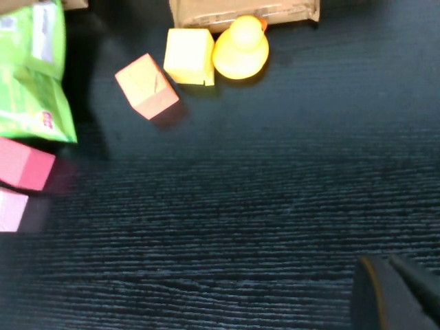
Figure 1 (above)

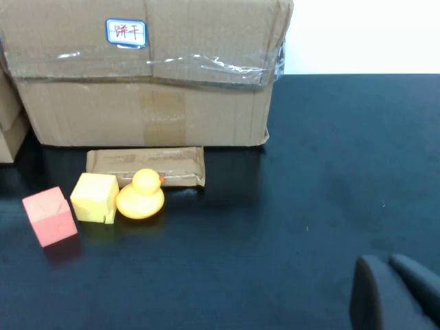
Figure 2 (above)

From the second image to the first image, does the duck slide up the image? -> Yes.
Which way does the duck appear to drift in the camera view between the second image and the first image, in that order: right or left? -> Right.
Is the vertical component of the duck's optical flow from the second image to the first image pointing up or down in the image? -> Up.
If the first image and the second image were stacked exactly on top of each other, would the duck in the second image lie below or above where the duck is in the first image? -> Below.
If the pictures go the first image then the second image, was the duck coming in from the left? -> No.
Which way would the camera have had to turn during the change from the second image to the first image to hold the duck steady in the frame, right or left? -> Right.
